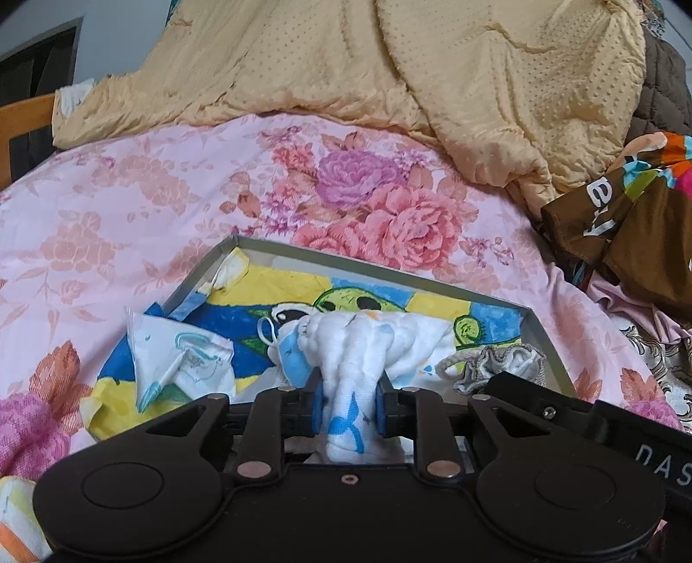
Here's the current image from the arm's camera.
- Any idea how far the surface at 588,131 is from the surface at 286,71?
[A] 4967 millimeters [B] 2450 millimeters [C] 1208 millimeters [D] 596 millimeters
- D
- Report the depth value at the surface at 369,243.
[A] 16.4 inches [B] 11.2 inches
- A
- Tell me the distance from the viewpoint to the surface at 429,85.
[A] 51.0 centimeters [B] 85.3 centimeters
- A
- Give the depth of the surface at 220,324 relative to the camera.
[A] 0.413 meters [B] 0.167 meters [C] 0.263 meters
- C
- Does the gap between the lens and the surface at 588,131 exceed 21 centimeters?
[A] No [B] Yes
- B
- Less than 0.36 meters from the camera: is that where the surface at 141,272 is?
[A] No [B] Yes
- B
